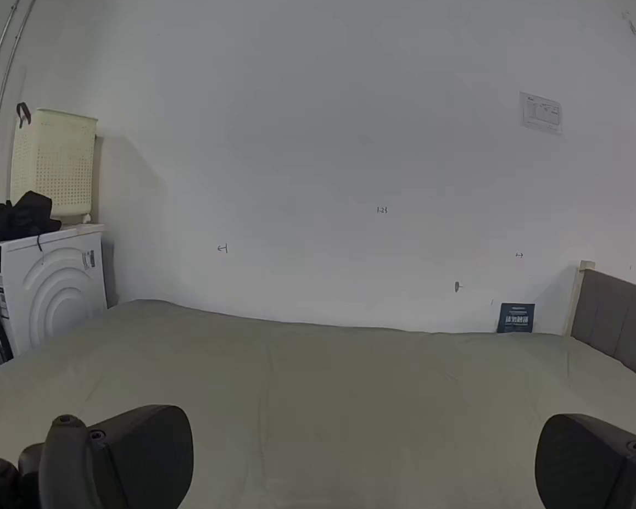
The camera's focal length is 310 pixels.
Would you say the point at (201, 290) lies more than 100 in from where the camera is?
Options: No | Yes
No
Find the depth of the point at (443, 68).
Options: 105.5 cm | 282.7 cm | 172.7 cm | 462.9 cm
105.5 cm
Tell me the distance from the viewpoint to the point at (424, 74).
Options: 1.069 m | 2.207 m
1.069 m
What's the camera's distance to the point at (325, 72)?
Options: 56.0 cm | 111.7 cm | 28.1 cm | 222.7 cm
111.7 cm
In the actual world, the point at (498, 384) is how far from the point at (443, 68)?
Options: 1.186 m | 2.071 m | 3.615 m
1.186 m
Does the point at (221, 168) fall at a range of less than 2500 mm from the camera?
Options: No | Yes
Yes
